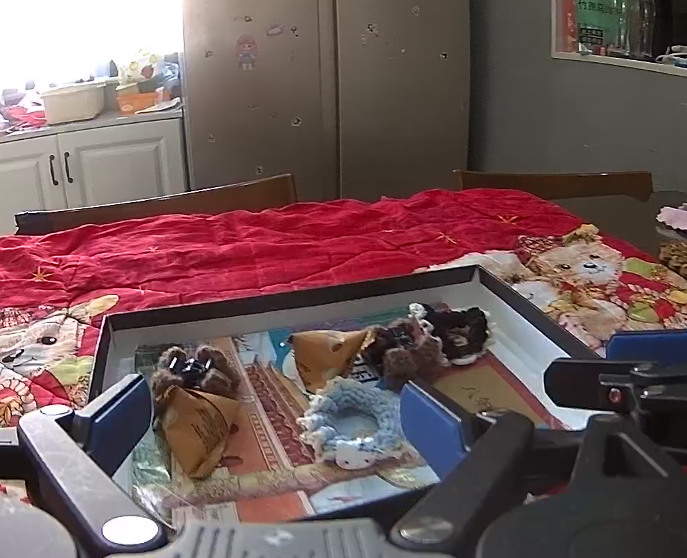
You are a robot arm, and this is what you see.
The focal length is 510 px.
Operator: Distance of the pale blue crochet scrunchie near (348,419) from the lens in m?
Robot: ~0.303 m
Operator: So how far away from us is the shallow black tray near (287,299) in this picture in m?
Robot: ~0.401 m
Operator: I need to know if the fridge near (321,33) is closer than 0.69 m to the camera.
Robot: No
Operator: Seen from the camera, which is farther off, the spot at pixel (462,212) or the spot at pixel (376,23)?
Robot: The spot at pixel (376,23)
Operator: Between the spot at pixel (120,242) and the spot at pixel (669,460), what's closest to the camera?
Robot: The spot at pixel (669,460)
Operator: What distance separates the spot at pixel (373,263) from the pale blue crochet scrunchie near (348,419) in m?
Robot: ~0.254 m
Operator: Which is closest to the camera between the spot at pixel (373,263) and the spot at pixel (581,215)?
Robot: The spot at pixel (373,263)
